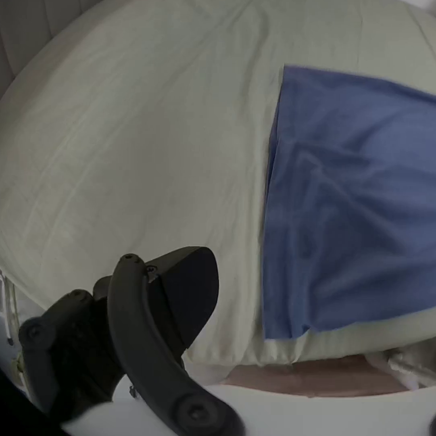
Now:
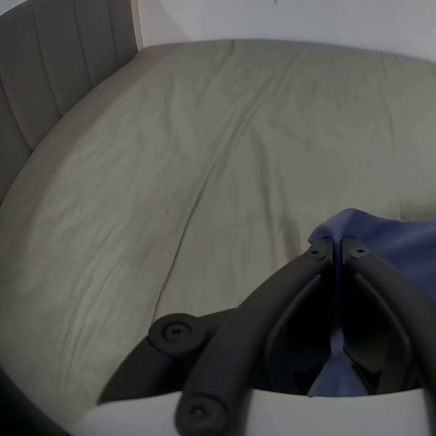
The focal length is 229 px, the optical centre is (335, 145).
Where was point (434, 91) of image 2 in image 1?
[403, 17]
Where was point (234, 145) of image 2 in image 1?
[244, 12]
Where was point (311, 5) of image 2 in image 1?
out of view
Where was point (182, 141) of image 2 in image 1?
[202, 9]
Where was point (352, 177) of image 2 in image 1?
[327, 35]
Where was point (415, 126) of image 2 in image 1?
[381, 26]
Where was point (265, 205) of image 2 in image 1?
[265, 37]
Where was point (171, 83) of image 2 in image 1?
out of view
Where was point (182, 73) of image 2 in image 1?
out of view
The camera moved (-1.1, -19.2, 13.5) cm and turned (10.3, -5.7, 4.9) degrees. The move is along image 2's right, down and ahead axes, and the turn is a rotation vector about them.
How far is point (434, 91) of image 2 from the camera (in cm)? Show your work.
Same point in image 1: (403, 17)
Lens distortion: too large to triangulate
Estimated depth: about 64.5 cm
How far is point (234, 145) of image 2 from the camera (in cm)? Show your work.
Same point in image 1: (244, 12)
Lens distortion: too large to triangulate
Estimated depth: about 35.0 cm
